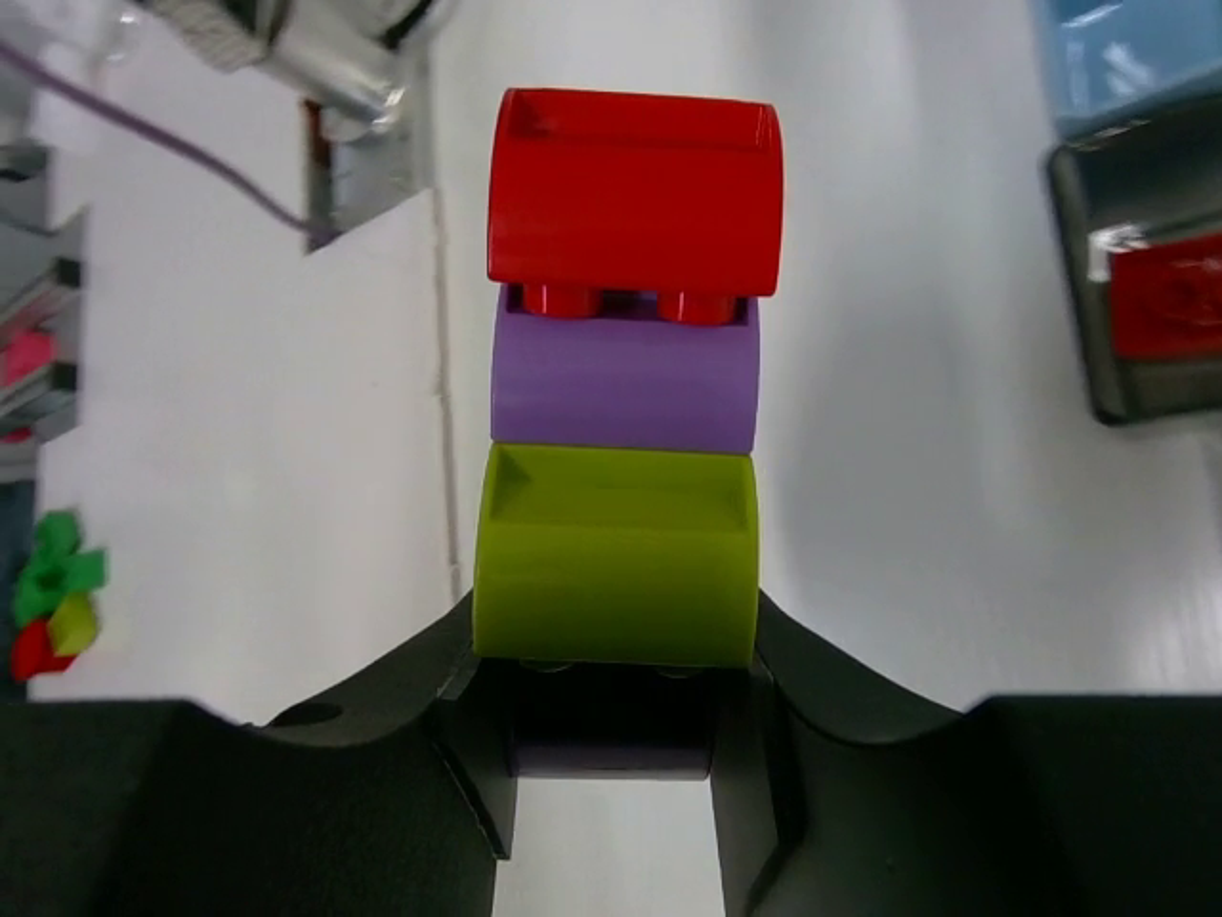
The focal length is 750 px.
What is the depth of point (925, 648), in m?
0.271
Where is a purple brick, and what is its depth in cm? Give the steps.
Location: (621, 381)
Opposite edges: (493, 364), (756, 377)
Size in the image = √((756 − 493)² + (377 − 364)²) = 263 px
Real size ≈ 3.1 cm
Depth = focal length × real size / size in the image = 750 × 3.1 / 263 = 8.8 cm
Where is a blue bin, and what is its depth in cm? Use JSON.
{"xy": [1121, 58], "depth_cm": 24.9}
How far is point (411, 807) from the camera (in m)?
0.062
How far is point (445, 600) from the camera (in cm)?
40.9
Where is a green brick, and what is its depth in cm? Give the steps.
Location: (617, 554)
Opposite edges: (478, 550), (756, 562)
Size in the image = √((756 − 478)² + (562 − 550)²) = 278 px
Real size ≈ 3.2 cm
Depth = focal length × real size / size in the image = 750 × 3.2 / 278 = 8.6 cm
